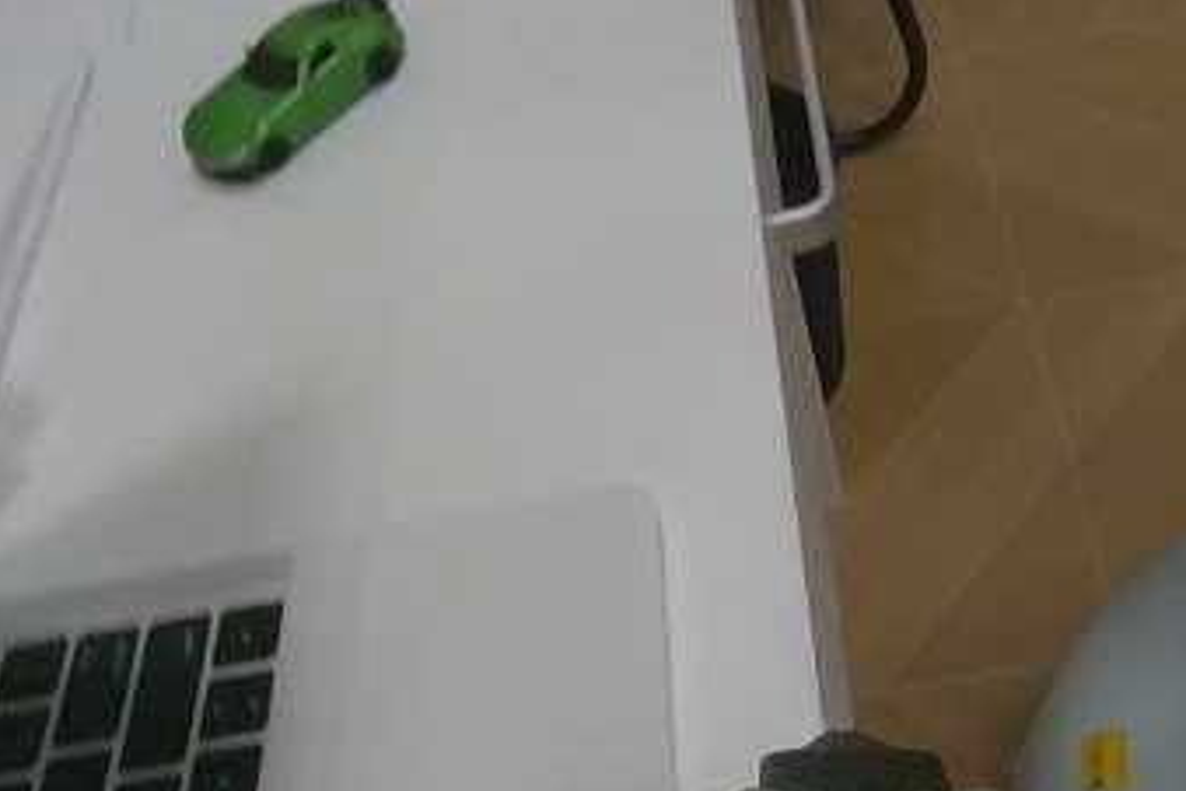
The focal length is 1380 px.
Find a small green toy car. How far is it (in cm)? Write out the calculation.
Pixel: (341, 43)
Endpoints: (193, 163), (386, 7)
Size in the image = √((386 - 193)² + (163 - 7)²) = 248 px
Physical size ≈ 8.2 cm
Distance from the camera = focal length × physical size / size in the image = 1380 × 8.2 / 248 = 45.6 cm
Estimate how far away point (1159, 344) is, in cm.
116.0
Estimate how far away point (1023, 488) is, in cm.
110.0
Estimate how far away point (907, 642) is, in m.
1.035
